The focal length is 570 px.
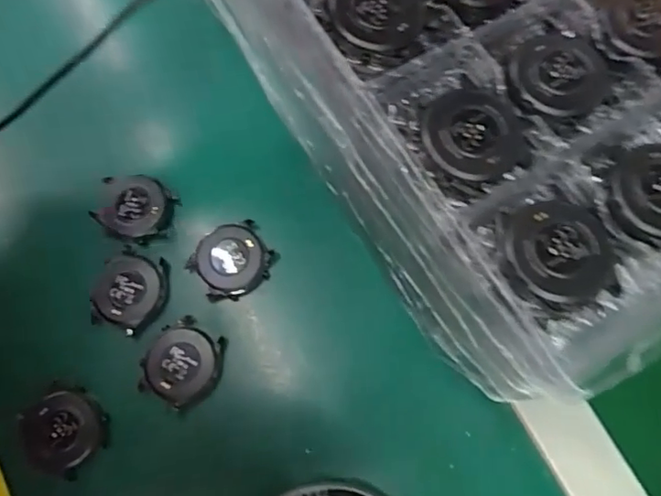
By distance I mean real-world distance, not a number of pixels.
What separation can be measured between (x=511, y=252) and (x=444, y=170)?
0.147ft

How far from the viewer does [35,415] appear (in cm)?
33.8

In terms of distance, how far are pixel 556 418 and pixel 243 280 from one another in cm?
21.2

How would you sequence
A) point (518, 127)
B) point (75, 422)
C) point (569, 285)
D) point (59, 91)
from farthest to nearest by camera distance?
point (59, 91) → point (75, 422) → point (518, 127) → point (569, 285)

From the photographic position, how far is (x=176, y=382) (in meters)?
0.341

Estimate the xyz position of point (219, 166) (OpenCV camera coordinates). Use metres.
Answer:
(-0.120, -0.088, 0.615)

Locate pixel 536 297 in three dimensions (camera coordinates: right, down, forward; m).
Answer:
(0.082, 0.020, 0.226)

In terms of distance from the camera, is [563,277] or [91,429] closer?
[563,277]

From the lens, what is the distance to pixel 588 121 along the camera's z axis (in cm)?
25.4

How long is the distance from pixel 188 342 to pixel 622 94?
269mm

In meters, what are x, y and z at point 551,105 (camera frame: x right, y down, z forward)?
(0.099, -0.064, 0.256)

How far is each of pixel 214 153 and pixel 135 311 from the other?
0.293m

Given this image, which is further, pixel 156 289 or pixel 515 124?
pixel 156 289

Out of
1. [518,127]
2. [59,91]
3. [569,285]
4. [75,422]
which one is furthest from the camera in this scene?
[59,91]

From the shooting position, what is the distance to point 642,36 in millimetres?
269

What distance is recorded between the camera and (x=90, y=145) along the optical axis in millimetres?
587

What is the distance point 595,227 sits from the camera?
234mm

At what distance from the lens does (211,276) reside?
35.7cm

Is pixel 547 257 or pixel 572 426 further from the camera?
pixel 572 426

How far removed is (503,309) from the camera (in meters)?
0.234

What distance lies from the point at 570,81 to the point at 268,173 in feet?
1.316

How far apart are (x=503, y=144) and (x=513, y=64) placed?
0.161 ft

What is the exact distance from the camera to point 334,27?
26.7cm
